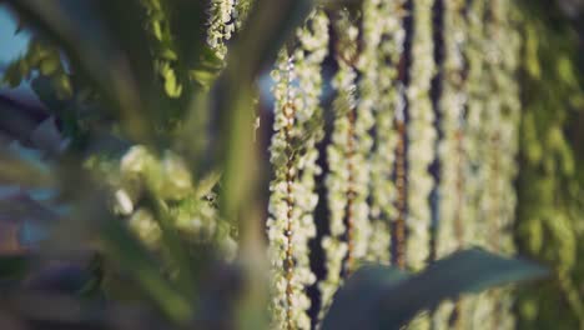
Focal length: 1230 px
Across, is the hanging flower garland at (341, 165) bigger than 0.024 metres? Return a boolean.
True
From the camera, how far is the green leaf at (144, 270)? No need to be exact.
0.9 metres
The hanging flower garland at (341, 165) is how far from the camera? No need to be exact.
2.0 metres
